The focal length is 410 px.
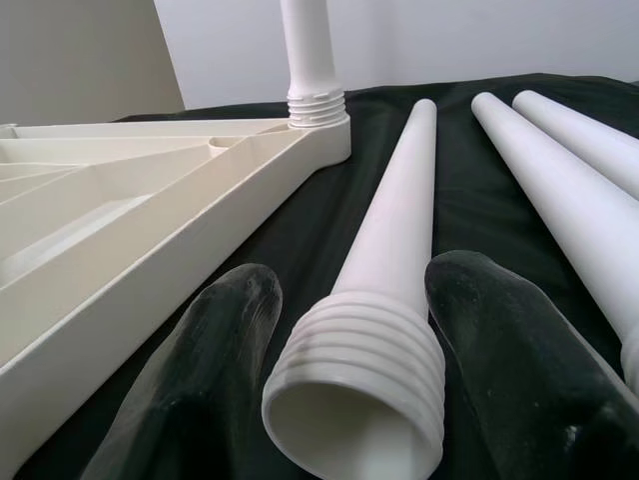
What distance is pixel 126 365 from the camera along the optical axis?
17.8cm

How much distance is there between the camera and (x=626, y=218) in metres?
0.168

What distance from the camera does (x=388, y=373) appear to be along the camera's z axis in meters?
0.095

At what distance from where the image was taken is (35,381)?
138mm

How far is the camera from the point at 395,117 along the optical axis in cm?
45.7

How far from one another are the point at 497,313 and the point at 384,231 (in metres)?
0.124

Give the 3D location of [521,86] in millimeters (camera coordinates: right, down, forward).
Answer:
(245, -180, 487)

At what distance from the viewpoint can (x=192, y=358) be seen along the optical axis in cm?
6.1

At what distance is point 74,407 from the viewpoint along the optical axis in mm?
152

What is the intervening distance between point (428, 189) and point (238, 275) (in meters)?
0.185

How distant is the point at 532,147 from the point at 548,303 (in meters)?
0.236

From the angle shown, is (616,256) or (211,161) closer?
(616,256)

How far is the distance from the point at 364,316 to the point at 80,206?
1.012ft

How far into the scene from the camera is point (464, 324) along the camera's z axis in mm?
82

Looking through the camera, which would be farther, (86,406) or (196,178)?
(196,178)

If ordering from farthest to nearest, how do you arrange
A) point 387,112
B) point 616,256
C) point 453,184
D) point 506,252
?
point 387,112, point 453,184, point 506,252, point 616,256

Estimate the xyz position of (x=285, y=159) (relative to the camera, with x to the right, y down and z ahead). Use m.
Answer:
(-0.025, -0.056, 0.297)

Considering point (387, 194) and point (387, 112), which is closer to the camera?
point (387, 194)

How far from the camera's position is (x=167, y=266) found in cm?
18.7

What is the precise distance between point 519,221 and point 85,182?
33.7cm

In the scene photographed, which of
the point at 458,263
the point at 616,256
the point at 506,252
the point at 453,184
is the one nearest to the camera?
the point at 458,263

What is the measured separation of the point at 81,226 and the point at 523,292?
337 millimetres

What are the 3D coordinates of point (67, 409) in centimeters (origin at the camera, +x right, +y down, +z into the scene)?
(-9.4, 6.5, 14.9)
